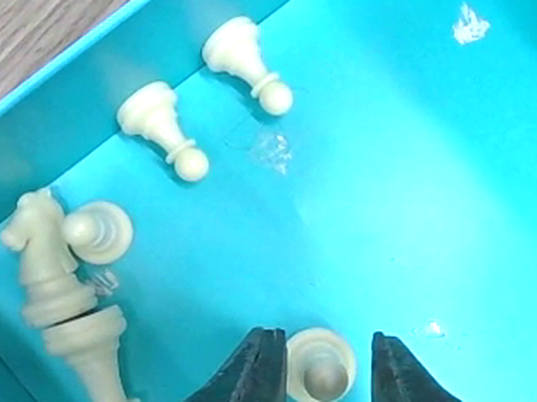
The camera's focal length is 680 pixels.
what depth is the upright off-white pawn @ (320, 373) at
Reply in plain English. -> 6.7 inches or so.
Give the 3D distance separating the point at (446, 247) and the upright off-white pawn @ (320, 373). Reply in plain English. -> roughly 1.8 inches
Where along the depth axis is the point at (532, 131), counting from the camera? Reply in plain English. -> I'd estimate 7.1 inches.
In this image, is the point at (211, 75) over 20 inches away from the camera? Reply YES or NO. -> NO
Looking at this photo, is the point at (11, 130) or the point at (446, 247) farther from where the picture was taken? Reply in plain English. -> The point at (446, 247) sits farther back.
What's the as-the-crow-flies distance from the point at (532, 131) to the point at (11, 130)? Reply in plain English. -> It comes to 5.0 inches.
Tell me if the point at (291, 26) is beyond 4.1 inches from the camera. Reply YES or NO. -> YES
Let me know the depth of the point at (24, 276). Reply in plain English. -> That's 6.4 inches.
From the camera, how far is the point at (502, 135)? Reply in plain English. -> I'd estimate 7.1 inches.
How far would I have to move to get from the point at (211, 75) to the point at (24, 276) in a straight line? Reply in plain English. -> Roughly 2.7 inches.
